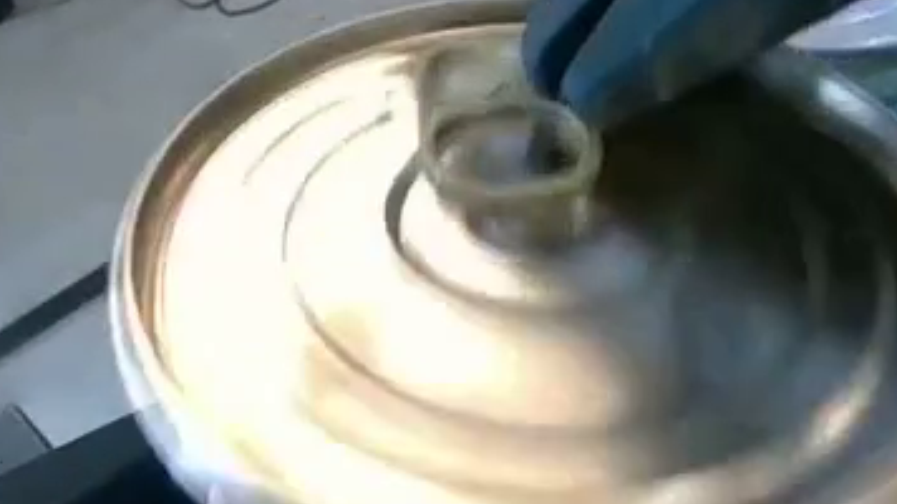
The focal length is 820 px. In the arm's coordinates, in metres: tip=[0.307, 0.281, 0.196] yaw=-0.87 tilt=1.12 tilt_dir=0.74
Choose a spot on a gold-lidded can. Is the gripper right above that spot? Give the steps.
Gold-lidded can: pixel (560, 323)
Where the gripper would land: (528, 423)
Gap right in the image ~ 0.003 m
Gap up in the image ~ -0.005 m, after correcting for the viewing angle (in raw pixels, the point is above the landing spot)
Image right, in the arm's axes = (cos(yaw), sin(yaw)) = (cos(-0.87), sin(-0.87)) = (0.645, -0.764)
Image up, in the arm's axes = (-sin(yaw), cos(yaw)) = (0.764, 0.645)
Move = gap right * image right + gap up * image up = 0.003 * (0.645, -0.764) + (-0.005) * (0.764, 0.645) = (-0.002, -0.006) m
Target = tip + move = (0.307, 0.281) + (-0.002, -0.006) = (0.305, 0.275) m
Length of the move = sqrt((-0.002)**2 + (-0.006)**2) = 0.006 m
Lined up (within 0.02 m)? 0.006 < 0.02, so yes
